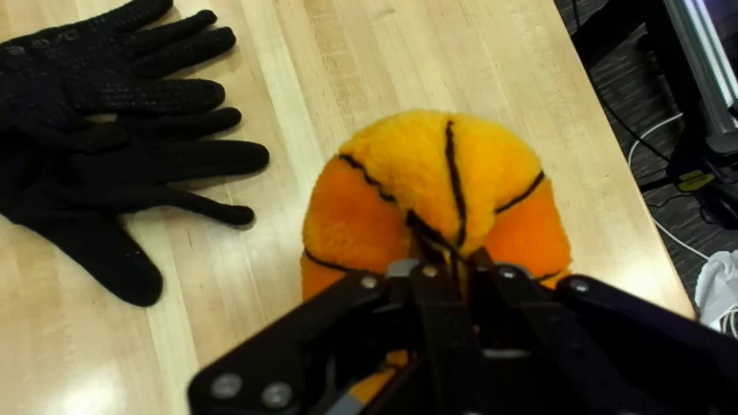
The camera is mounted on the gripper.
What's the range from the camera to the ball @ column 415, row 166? Looks like 6.1 in.
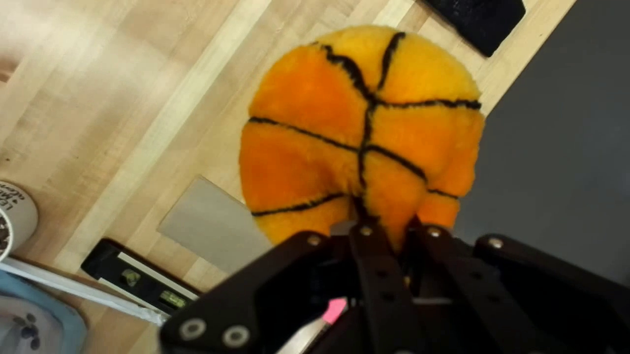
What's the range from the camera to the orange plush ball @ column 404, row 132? Looks like 5.3 in.
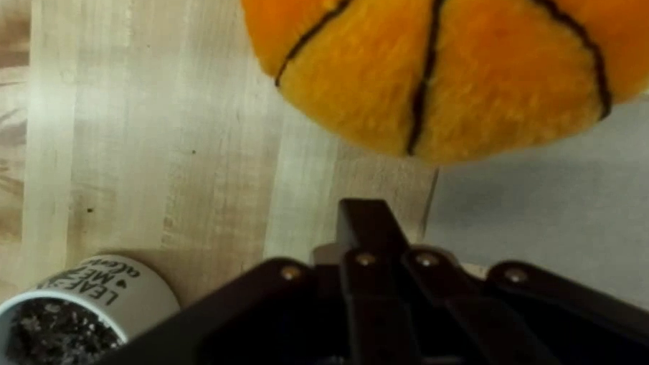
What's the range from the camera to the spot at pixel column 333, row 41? Looks like 5.4 in.
